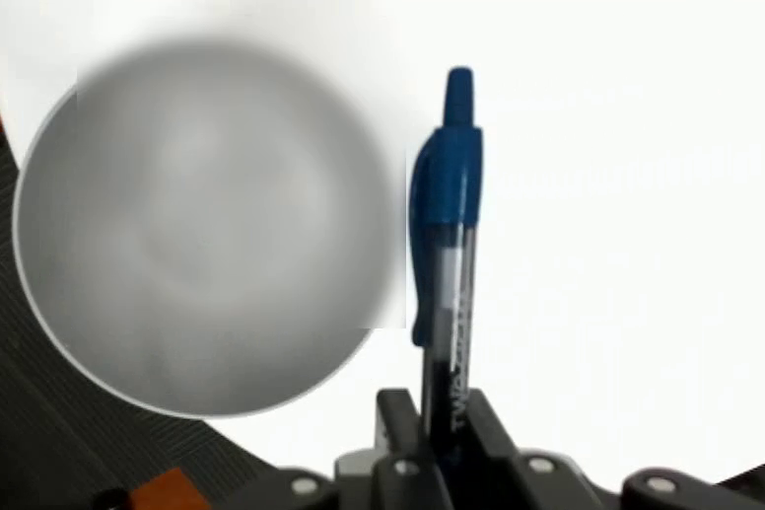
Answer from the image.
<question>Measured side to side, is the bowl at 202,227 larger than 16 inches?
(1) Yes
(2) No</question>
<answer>2</answer>
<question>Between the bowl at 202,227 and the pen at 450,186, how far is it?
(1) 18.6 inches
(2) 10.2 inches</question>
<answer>2</answer>
